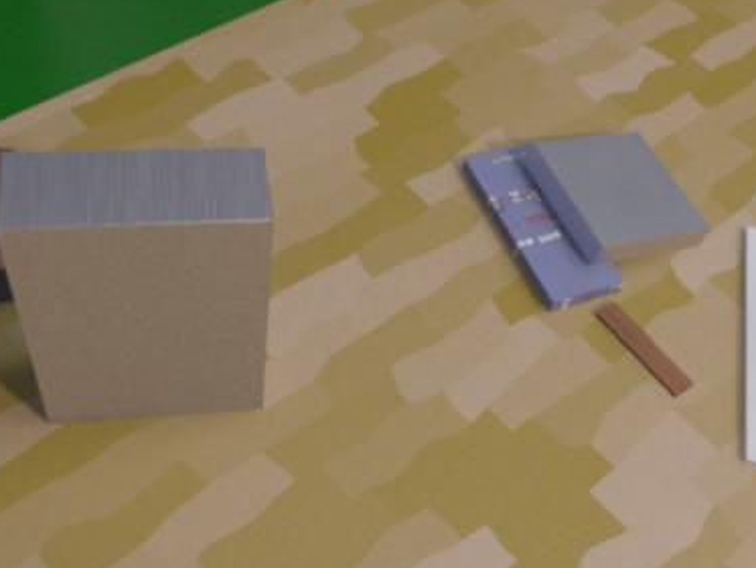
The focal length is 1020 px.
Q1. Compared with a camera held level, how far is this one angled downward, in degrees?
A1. 52

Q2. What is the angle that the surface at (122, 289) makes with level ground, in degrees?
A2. 90

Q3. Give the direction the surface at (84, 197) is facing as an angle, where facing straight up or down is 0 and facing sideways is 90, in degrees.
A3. 0

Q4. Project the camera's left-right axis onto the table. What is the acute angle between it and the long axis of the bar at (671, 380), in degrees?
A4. 54

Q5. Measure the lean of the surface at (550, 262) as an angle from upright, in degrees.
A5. 90

